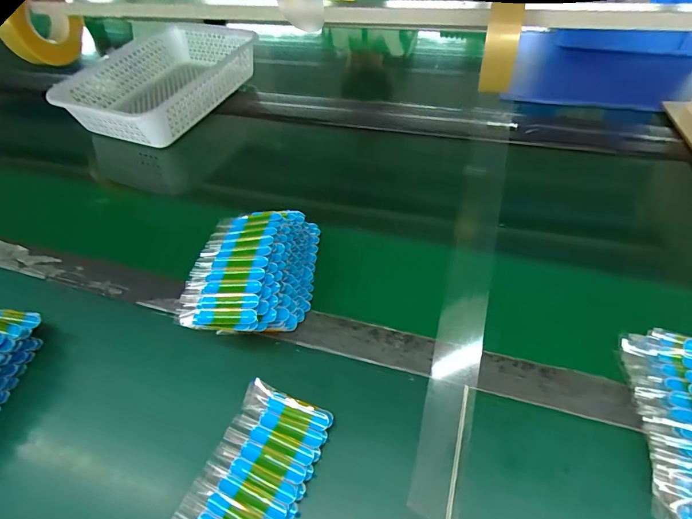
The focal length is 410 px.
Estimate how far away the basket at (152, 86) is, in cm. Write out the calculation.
Opposite edges: (87, 130), (255, 33)
Real size: about 39.9 cm
Apparent size = sqrt((255 - 87)^2 + (130 - 33)^2) = 194 px
Depth = focal length * real size / apparent size = 410 * 39.9 / 194 = 84.3 cm
